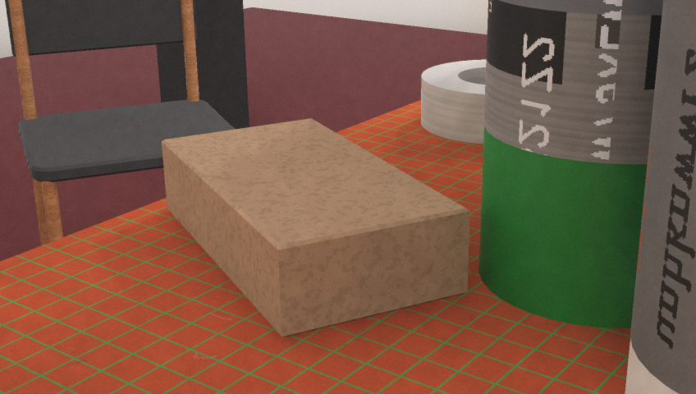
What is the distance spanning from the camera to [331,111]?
3972 millimetres

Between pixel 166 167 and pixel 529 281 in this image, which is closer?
pixel 529 281

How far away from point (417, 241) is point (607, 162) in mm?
48

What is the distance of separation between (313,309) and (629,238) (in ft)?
0.239

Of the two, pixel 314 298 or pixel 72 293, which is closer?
pixel 314 298

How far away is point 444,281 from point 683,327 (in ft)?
0.257

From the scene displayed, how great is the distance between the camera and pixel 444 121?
1.196ft

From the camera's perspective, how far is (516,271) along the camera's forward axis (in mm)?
230

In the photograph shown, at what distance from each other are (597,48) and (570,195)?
0.034m

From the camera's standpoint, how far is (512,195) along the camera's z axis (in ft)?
0.741

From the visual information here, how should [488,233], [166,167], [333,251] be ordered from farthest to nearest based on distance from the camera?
1. [166,167]
2. [488,233]
3. [333,251]

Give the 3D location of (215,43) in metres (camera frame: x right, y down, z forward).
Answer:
(-0.460, -0.532, 3.339)

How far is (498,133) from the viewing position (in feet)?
0.743

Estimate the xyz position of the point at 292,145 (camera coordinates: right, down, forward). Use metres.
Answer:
(-0.016, -0.015, 0.282)

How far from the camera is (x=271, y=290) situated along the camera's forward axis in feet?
0.724

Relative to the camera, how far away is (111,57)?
16.494 feet

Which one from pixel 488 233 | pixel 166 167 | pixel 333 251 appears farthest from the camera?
pixel 166 167

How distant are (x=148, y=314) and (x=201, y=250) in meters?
0.039

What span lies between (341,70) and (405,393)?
4533 millimetres

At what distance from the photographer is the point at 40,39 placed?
215.8 cm

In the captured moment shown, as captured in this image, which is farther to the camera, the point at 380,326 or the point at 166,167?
the point at 166,167

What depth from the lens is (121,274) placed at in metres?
0.254

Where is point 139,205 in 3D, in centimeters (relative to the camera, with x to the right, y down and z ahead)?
(-64.2, 2.7, 296.6)
